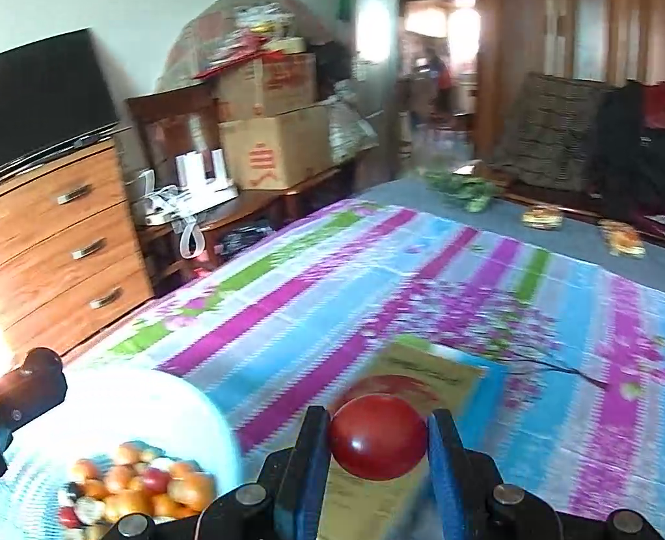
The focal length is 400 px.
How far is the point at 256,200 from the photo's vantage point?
1615 mm

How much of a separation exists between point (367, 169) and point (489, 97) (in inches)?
35.39

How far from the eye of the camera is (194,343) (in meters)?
0.647

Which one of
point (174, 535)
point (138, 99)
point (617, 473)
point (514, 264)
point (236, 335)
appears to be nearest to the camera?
point (174, 535)

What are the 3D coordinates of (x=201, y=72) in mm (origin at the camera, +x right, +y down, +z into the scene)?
(-603, -893, 1577)

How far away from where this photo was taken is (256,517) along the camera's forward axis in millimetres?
70

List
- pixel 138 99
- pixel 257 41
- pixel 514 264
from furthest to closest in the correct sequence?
pixel 257 41 → pixel 138 99 → pixel 514 264

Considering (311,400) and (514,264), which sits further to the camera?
(514,264)

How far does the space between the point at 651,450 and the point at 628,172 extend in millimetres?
1212

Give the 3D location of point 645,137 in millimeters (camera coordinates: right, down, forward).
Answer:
(1110, -533, 1075)

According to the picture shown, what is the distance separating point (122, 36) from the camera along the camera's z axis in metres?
1.299

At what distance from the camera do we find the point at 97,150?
1038 mm

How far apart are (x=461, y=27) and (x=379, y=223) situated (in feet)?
7.857

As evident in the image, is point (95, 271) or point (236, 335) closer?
point (236, 335)

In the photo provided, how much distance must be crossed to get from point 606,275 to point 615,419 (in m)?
0.473

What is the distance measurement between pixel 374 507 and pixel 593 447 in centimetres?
34.1

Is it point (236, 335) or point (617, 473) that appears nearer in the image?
point (617, 473)

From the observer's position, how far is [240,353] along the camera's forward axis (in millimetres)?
619

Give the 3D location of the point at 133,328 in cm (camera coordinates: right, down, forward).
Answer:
(-37.9, 10.0, 68.3)

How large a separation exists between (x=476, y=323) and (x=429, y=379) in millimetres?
300

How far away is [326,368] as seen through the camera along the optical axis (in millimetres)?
583

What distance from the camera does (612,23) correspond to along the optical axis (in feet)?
4.177

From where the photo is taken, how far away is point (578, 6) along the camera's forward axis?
1.333m
